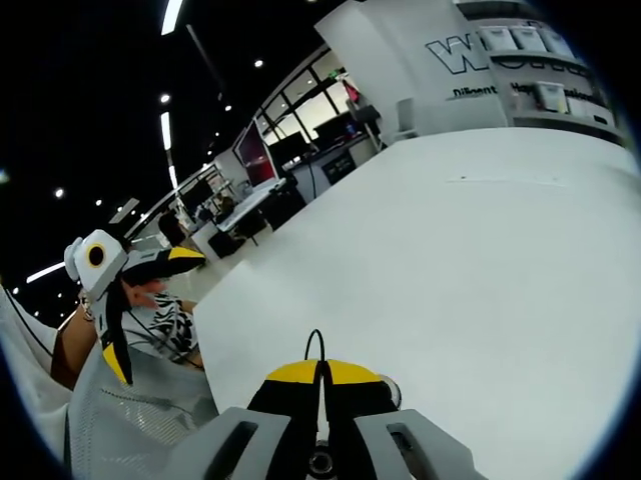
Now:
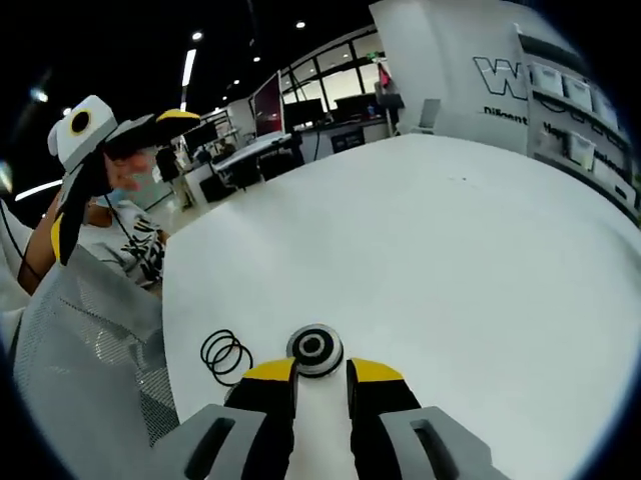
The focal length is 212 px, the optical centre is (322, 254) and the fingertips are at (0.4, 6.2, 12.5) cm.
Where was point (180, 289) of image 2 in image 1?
[219, 350]
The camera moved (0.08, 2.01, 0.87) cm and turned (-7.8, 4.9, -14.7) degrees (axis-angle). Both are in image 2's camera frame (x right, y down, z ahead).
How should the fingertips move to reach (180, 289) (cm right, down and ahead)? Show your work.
Match in image 1: (219, 350)
Lens distortion: too large to triangulate
Depth: about 26.9 cm
Right of the camera: about -21.8 cm
Down from the camera: about 5.3 cm
From the fingertips = (right, down, depth) - fingertips = (-21.8, 5.3, 26.9) - (0.4, 6.2, 12.5) = (-22.2, -0.9, 14.4) cm
If I closed now, would that point be between the fingertips? no
